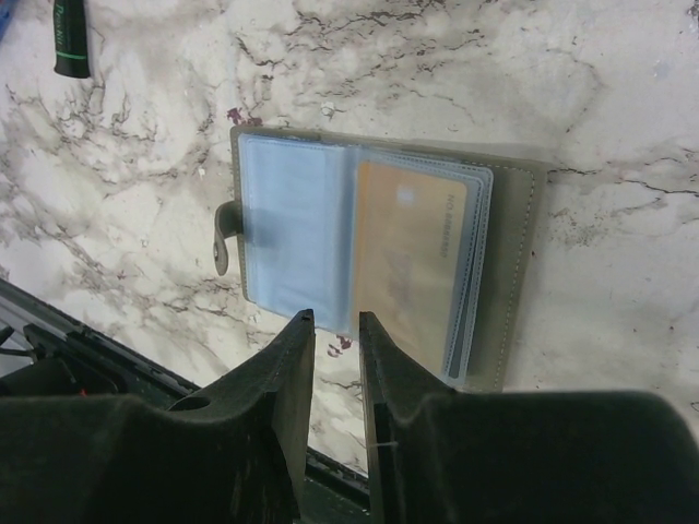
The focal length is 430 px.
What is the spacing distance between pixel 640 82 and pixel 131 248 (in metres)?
0.331

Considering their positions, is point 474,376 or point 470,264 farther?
point 474,376

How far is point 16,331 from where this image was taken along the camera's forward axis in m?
0.538

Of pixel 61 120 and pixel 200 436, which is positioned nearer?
pixel 200 436

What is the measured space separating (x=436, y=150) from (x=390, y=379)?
0.380 ft

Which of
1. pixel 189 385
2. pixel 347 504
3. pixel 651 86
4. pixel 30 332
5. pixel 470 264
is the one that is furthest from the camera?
pixel 30 332

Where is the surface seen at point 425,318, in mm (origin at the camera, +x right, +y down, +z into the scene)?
(32, 23, 189)

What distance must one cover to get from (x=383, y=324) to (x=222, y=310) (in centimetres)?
13.6

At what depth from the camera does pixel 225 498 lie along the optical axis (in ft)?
0.197

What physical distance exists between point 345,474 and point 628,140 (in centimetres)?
24.6

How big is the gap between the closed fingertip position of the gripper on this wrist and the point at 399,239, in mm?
55

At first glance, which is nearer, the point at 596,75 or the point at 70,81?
the point at 596,75

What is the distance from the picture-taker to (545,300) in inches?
6.73

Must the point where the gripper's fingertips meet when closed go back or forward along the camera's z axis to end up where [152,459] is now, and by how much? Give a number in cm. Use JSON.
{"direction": "back", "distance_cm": 10.5}

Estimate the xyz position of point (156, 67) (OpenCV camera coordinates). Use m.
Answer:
(-0.115, -0.116, 0.249)

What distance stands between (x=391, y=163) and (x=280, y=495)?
0.439 ft

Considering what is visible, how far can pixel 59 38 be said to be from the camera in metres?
0.267

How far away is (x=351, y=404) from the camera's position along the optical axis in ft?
0.828

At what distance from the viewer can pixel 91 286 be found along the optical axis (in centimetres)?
39.3

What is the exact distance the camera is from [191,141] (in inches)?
9.98

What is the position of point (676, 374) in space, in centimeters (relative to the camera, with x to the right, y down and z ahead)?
(11.8, 4.0, 15.4)

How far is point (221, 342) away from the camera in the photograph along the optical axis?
12.01 inches

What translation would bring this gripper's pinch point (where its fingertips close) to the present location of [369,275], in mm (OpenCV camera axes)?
(14, -15, 51)

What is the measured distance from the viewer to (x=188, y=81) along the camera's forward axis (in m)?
0.239

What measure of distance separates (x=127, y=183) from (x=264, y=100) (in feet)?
0.494

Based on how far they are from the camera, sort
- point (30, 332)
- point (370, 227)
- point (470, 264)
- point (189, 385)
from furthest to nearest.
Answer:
point (30, 332) → point (189, 385) → point (370, 227) → point (470, 264)

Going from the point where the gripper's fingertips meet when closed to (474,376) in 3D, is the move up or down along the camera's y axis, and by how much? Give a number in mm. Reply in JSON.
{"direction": "down", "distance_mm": 32}
